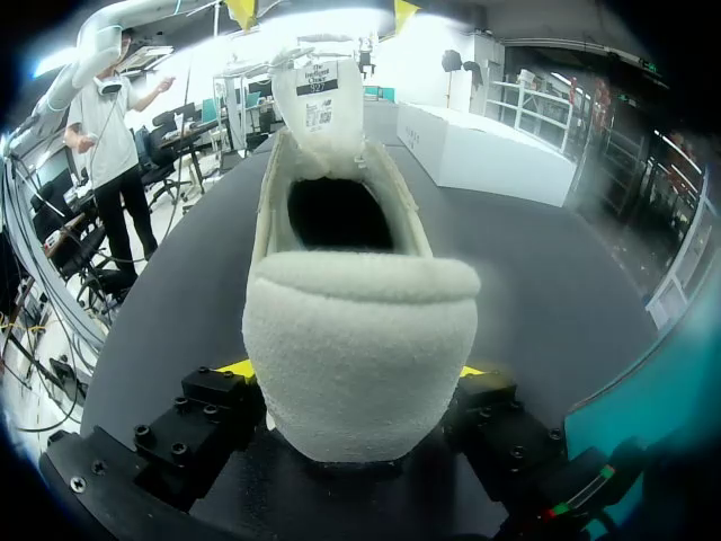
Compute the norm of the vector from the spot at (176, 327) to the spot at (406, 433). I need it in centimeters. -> about 18.5 cm
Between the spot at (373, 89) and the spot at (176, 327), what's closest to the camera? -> the spot at (176, 327)
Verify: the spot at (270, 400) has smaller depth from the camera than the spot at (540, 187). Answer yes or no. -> yes
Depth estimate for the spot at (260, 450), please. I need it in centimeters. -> about 9.7 cm
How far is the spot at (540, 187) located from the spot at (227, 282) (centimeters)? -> about 48.1 cm
